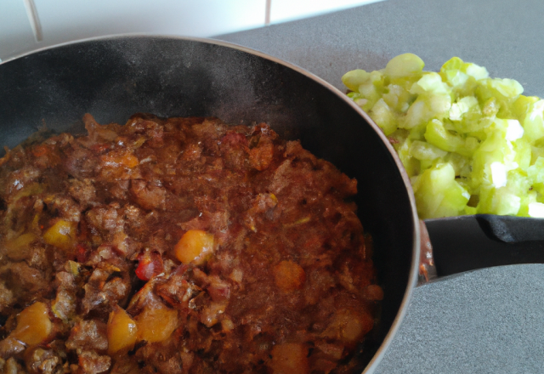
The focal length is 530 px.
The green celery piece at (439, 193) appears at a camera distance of 29.1cm.
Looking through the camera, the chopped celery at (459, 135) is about 32.1cm away.
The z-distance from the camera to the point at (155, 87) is 28.7cm.
